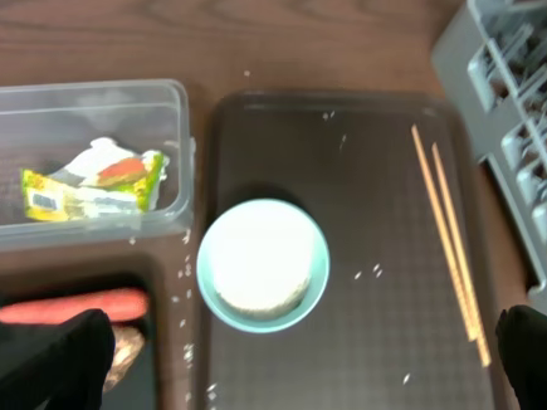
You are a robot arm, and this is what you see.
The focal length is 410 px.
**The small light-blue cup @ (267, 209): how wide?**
To fit around the small light-blue cup @ (267, 209), the fingers should spread 12.0 centimeters.

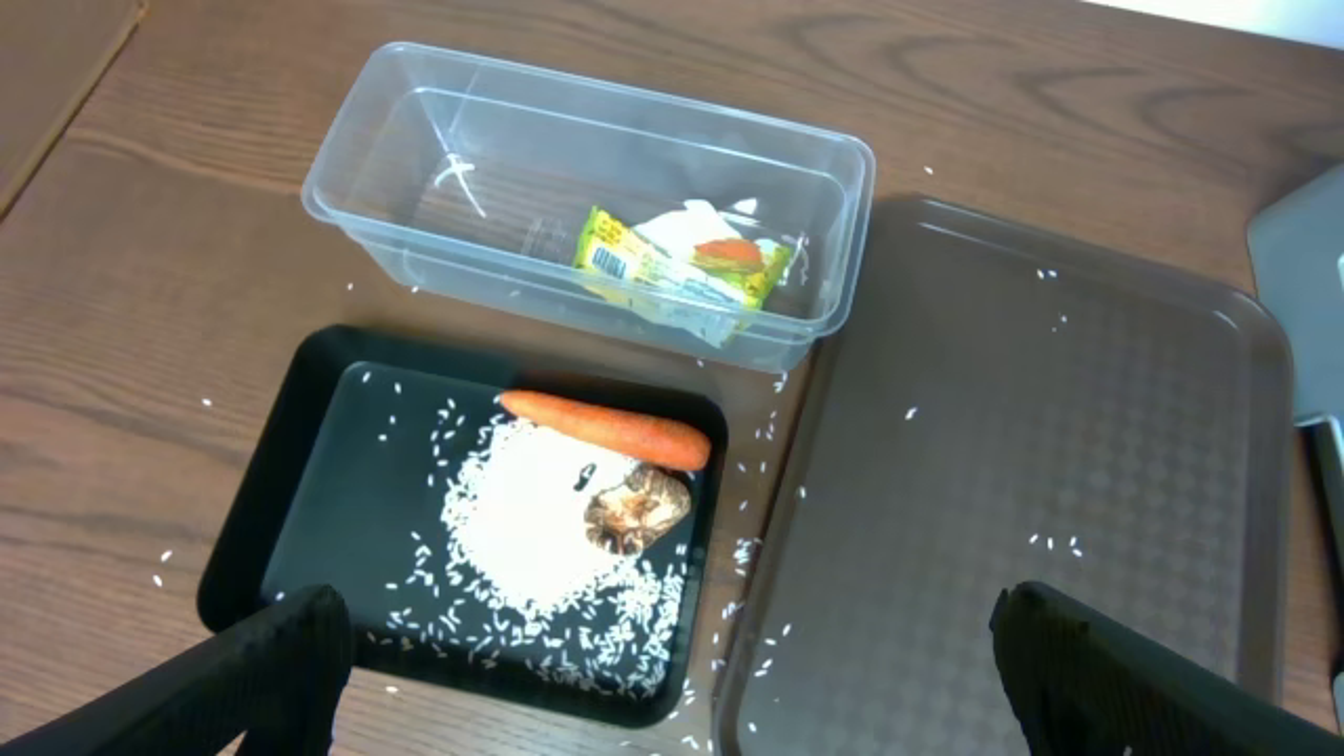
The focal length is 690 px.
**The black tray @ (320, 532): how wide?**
To fit around the black tray @ (320, 532), the fingers should spread 27.6 centimeters.

